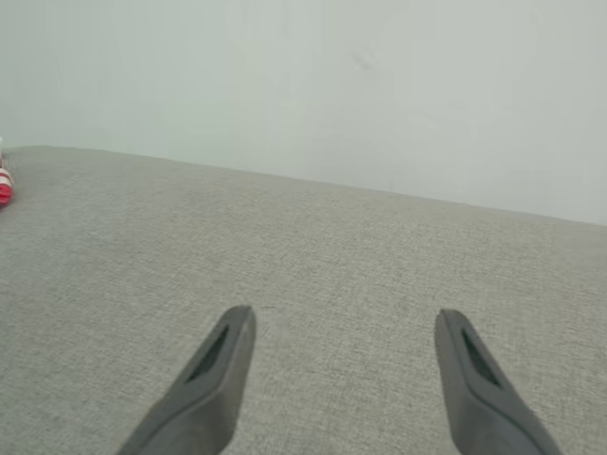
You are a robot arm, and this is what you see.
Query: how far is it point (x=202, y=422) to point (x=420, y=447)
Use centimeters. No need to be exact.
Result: Roughly 12 cm in a straight line.
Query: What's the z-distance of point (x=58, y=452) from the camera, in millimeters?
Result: Estimated at 184 mm.
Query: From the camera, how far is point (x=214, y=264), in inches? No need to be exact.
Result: Approximately 11 in.
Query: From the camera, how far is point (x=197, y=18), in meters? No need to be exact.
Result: It's 0.64 m away.
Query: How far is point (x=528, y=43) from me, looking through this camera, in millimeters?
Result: The depth is 485 mm.
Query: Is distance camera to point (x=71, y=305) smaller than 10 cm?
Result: no
